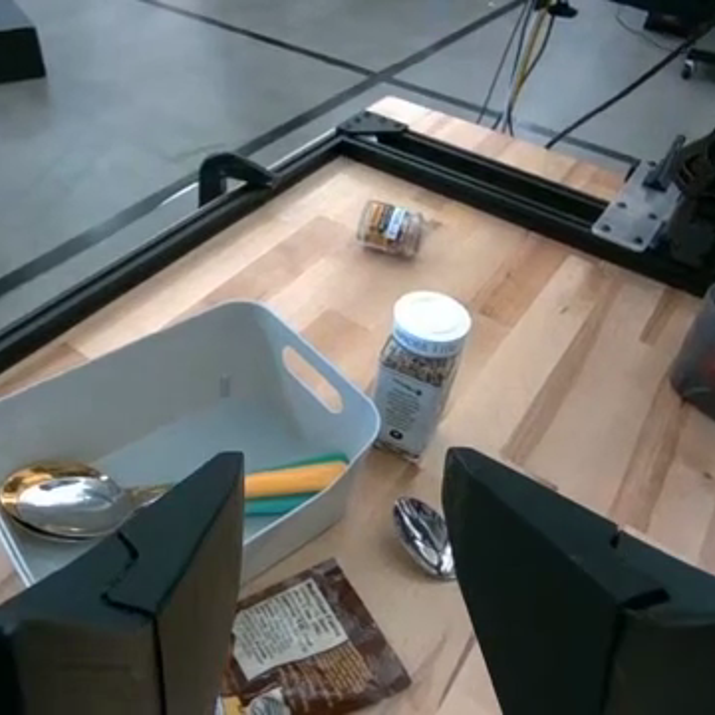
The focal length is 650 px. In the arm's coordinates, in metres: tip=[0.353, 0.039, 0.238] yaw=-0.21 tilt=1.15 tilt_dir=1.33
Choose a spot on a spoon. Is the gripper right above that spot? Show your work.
Spoon: at (60, 495)
Going straight down, the gripper lands: below the picture
Error right in the picture ≈ -0.124 m
Error up in the picture ≈ 0.139 m
Picture right, in the arm's axes = (cos(yaw), sin(yaw)) = (cos(-0.21), sin(-0.21)) = (0.978, -0.208)
Picture up, in the arm's axes = (-sin(yaw), cos(yaw)) = (0.208, 0.978)
Move = error right × picture right + error up × picture up = -0.124 × (0.978, -0.208) + 0.139 × (0.208, 0.978) = (-0.092, 0.162) m
New position = tip + move = (0.353, 0.039) + (-0.092, 0.162) = (0.261, 0.201) m
Distance to move = √((-0.092)² + 0.162²) = 0.186 m
Lined up (within 0.02 m)? 0.186 ≥ 0.02, so no
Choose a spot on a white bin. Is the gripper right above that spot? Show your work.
White bin: at (183, 429)
Going straight down, the gripper lands: below the picture
Error right in the picture ≈ -0.066 m
Error up in the picture ≈ 0.214 m
Picture right, in the arm's axes = (cos(yaw), sin(yaw)) = (cos(-0.21), sin(-0.21)) = (0.978, -0.208)
Picture up, in the arm's axes = (-sin(yaw), cos(yaw)) = (0.208, 0.978)
Move = error right × picture right + error up × picture up = -0.066 × (0.978, -0.208) + 0.214 × (0.208, 0.978) = (-0.020, 0.223) m
New position = tip + move = (0.353, 0.039) + (-0.020, 0.223) = (0.333, 0.262) m
Distance to move = √((-0.020)² + 0.223²) = 0.224 m
Lined up (within 0.02 m)? 0.224 ≥ 0.02, so no
